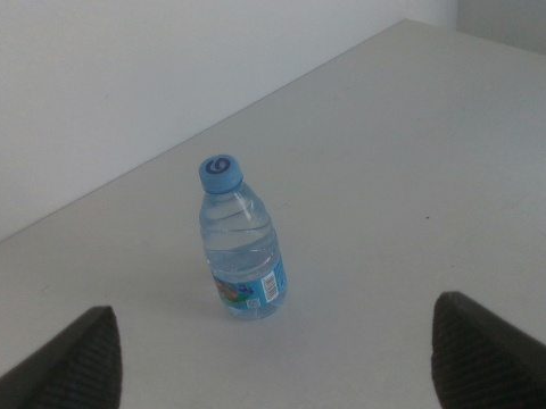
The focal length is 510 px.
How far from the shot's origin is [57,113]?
0.596 m

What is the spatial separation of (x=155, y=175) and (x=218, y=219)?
31.8 centimetres

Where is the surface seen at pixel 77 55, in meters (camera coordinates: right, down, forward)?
(-0.220, -0.169, 0.579)

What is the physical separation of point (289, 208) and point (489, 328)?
49.7 cm

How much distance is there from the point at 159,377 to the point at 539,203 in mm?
406

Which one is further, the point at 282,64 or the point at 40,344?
the point at 282,64

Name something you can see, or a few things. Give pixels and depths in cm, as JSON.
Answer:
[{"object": "bottle", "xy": [241, 245], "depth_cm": 41.3}]

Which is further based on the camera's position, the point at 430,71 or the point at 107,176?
the point at 430,71

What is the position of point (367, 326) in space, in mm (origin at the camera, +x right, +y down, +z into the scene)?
(83, 106, 450)

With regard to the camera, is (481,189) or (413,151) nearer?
(481,189)

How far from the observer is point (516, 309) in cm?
43.9

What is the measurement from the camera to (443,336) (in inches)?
4.46

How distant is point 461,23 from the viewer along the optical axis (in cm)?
98.5

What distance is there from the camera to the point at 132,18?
599 millimetres

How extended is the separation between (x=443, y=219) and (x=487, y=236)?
0.046 m

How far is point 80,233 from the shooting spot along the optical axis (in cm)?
62.2

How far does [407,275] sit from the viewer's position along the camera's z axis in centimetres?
48.7

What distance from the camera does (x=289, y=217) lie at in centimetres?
58.0
